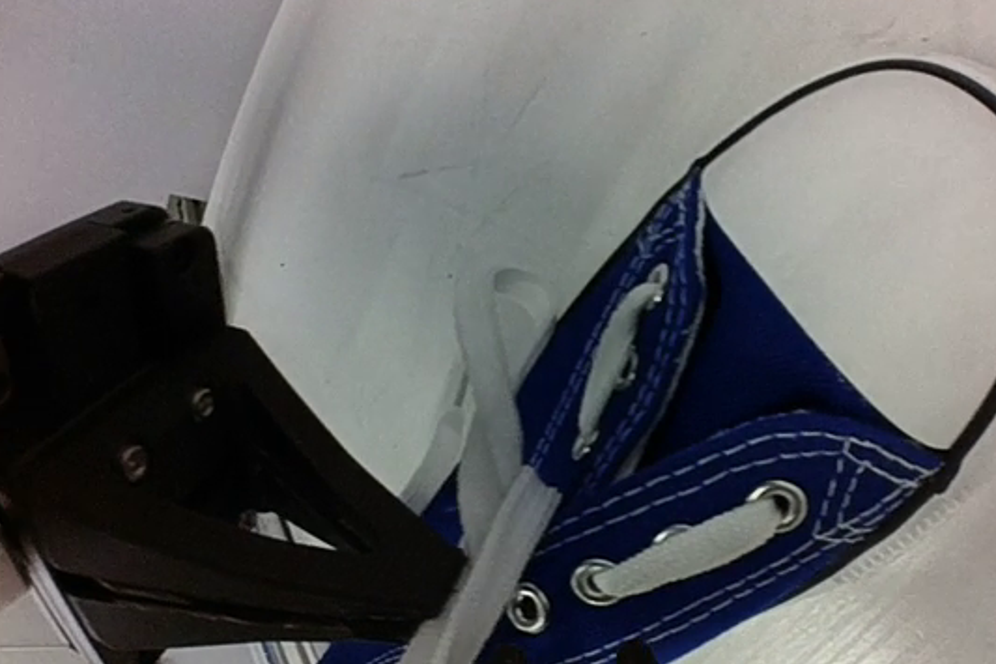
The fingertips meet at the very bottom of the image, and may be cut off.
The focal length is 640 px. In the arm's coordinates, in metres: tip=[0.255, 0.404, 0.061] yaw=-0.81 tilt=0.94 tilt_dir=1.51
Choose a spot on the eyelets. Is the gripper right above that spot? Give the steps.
Eyelets: pixel (783, 498)
Going straight down, the gripper lands at: (653, 638)
Error right in the picture: about 0.026 m
Error up in the picture: about 0.025 m
Picture right, in the arm's axes = (cos(yaw), sin(yaw)) = (cos(-0.81), sin(-0.81)) = (0.689, -0.724)
Picture up, in the arm's axes = (-sin(yaw), cos(yaw)) = (0.724, 0.689)
Move = error right * picture right + error up * picture up = 0.026 * (0.689, -0.724) + 0.025 * (0.724, 0.689) = (0.036, -0.002) m
Target = tip + move = (0.255, 0.404) + (0.036, -0.002) = (0.291, 0.402) m
Distance to move = sqrt(0.036^2 + (-0.002)^2) = 0.036 m
Lined up (within 0.02 m)? 0.036 >= 0.02, so no
